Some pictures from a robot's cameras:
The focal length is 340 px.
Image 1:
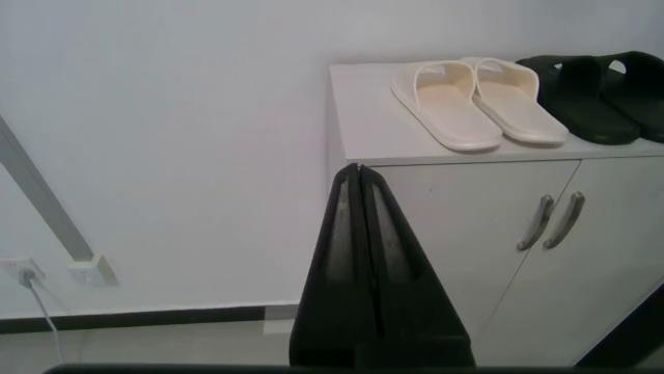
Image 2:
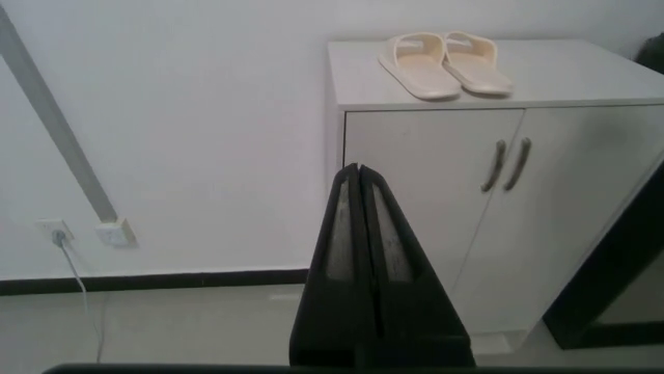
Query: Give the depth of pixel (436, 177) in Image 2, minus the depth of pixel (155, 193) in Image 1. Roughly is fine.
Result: -141 millimetres
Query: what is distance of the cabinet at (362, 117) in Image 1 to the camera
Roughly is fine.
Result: 347 millimetres
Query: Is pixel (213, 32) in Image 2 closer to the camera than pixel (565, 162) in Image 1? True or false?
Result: False
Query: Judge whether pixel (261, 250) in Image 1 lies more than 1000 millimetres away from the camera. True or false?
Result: False
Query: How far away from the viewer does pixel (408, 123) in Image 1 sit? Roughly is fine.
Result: 340 millimetres
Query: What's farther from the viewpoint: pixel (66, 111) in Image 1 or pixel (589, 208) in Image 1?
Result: Pixel (66, 111) in Image 1
